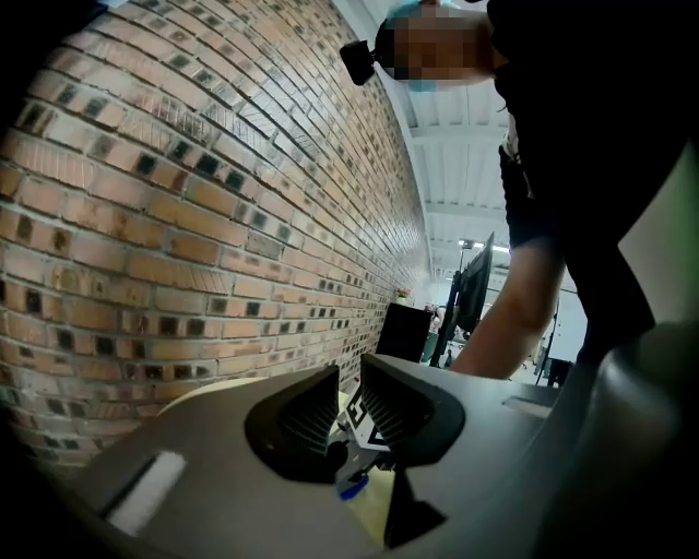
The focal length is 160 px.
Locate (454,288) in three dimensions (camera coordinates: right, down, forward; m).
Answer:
(1.325, 0.154, 1.876)

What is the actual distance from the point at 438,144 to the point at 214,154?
7.889ft

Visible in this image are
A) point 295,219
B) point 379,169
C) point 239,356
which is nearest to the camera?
point 239,356

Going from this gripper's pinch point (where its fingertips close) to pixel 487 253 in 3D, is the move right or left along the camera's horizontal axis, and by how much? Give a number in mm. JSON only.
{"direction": "right", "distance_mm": 1132}

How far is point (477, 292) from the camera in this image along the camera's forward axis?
3.960 feet

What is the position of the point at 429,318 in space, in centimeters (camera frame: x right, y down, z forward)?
(82.2, 43.0, 157.4)

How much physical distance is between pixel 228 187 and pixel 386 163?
3.655 ft

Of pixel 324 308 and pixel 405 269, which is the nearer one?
pixel 324 308

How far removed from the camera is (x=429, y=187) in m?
2.557

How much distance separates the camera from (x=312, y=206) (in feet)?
1.905

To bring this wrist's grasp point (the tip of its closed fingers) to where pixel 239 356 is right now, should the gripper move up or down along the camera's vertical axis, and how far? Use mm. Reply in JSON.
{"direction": "down", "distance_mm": 182}

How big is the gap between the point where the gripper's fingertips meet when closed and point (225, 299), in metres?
0.416

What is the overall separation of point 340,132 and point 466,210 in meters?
3.302

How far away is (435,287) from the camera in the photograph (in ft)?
13.732

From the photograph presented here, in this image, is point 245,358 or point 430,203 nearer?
point 245,358

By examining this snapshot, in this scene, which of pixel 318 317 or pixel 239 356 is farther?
pixel 318 317

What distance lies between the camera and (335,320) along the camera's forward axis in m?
0.869

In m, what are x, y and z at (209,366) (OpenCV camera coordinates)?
(-0.377, 0.241, 0.329)

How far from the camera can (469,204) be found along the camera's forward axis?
2716 millimetres

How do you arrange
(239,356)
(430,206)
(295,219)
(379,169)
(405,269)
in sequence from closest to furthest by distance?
(239,356), (295,219), (379,169), (405,269), (430,206)

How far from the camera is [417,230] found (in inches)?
95.33

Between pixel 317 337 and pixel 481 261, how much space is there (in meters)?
1.508

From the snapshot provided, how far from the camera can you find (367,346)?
4.657 feet

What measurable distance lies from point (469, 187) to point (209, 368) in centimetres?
352.7

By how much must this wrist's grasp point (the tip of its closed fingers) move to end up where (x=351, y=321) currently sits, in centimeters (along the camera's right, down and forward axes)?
(0.0, 23.4, 92.0)

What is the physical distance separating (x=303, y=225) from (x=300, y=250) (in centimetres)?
9.0

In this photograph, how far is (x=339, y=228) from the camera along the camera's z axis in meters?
0.749
